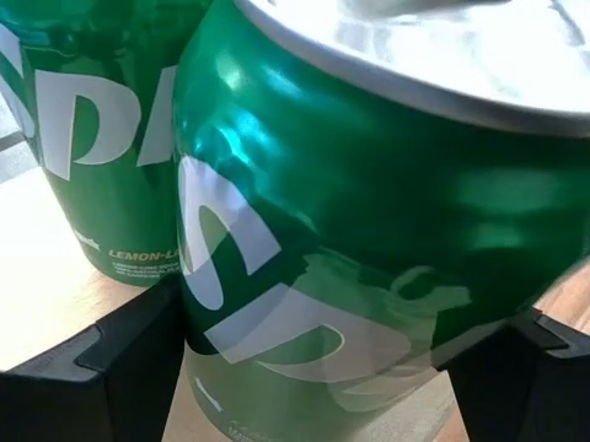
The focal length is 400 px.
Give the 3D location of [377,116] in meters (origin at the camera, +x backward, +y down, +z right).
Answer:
(-0.053, -0.014, 0.011)

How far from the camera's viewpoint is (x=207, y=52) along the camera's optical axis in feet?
0.21

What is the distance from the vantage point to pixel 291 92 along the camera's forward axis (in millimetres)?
56

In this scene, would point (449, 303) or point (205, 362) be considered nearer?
point (449, 303)

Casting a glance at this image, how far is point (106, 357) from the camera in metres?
0.06

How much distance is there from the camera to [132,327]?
7.1 centimetres

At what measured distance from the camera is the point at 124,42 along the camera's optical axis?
71mm

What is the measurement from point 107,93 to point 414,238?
0.07m

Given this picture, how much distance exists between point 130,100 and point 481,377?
9.1 cm

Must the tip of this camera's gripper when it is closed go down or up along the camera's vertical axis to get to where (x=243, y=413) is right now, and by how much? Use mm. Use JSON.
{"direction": "down", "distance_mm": 29}

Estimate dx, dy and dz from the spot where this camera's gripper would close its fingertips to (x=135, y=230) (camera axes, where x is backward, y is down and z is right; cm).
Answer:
(-0.7, -1.7, -4.9)

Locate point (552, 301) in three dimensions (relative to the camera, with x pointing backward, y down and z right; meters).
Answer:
(-0.357, 0.069, 0.219)

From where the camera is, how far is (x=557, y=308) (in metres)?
0.35

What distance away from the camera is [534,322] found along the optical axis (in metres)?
0.08

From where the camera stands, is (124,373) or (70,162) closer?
(124,373)

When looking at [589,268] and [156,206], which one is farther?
[589,268]

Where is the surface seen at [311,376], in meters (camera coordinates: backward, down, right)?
(-0.079, 0.031, 0.003)

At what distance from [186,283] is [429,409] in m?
0.10

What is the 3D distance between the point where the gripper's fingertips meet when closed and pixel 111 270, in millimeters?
74

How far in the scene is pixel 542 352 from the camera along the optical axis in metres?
0.07

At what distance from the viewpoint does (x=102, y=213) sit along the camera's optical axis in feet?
0.36

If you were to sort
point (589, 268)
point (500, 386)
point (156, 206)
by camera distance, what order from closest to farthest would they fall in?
1. point (500, 386)
2. point (156, 206)
3. point (589, 268)

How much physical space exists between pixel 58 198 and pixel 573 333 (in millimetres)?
128

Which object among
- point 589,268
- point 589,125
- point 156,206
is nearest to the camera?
point 589,125

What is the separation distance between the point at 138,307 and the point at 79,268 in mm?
88

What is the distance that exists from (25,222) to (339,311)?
154 millimetres

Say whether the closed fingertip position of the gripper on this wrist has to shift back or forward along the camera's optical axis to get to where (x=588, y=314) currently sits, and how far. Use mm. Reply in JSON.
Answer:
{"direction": "forward", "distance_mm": 244}
